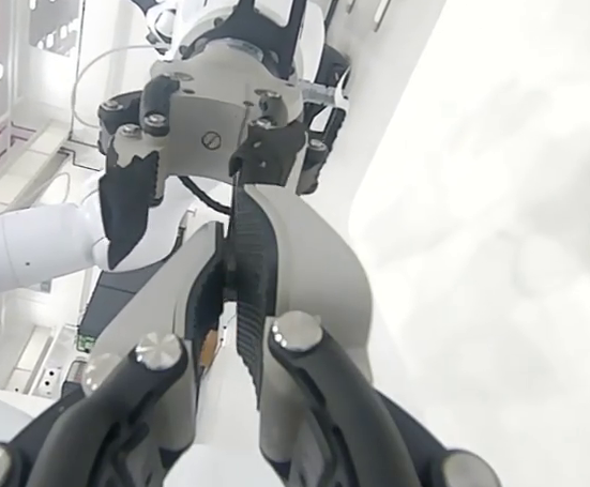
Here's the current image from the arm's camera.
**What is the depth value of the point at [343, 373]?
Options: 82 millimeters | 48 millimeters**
82 millimeters

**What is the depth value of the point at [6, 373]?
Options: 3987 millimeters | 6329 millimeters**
6329 millimeters

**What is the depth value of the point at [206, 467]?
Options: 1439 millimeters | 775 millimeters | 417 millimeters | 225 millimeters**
417 millimeters

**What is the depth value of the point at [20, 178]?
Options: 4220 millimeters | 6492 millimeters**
6492 millimeters

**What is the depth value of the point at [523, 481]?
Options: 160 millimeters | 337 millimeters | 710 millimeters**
337 millimeters

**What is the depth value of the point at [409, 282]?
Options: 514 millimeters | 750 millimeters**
514 millimeters

